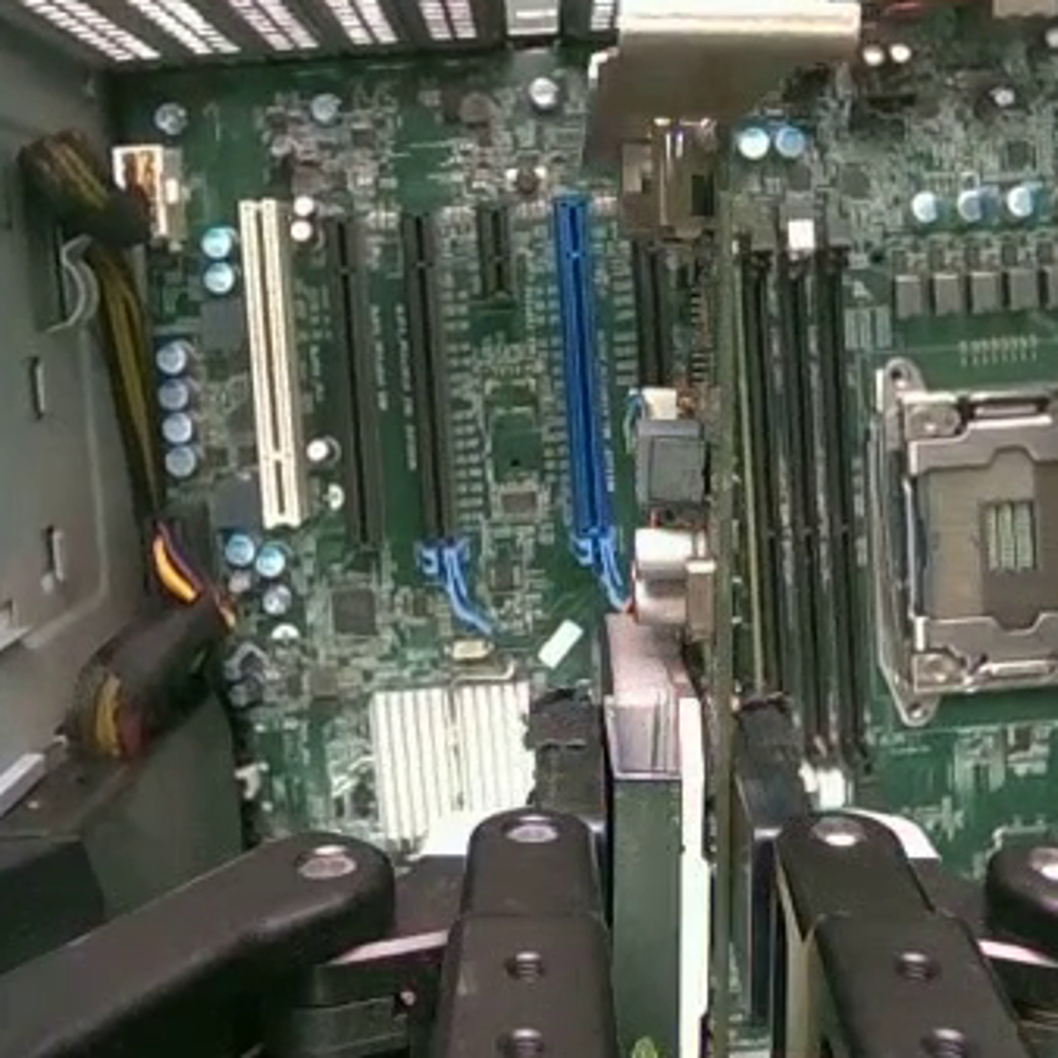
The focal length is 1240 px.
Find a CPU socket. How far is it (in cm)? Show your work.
Position in the image: (1006, 521)
Edges: (999, 391), (1015, 685)
Size in pixels = sqrt((1015 - 999)**2 + (685 - 391)**2) = 294 px
True size ~ 8.2 cm
Distance = focal length * true size / size in pixels = 1240 * 8.2 / 294 = 34.6 cm
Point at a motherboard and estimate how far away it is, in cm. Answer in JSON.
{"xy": [990, 349], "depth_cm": 33.9}
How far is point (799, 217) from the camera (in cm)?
33.4
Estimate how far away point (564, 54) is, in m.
0.333
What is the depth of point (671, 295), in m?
0.335
